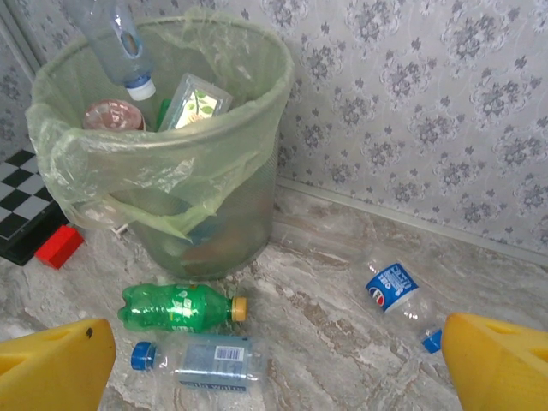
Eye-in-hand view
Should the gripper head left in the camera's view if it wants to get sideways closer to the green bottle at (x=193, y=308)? Yes.
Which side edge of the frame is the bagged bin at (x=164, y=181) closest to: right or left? Left.
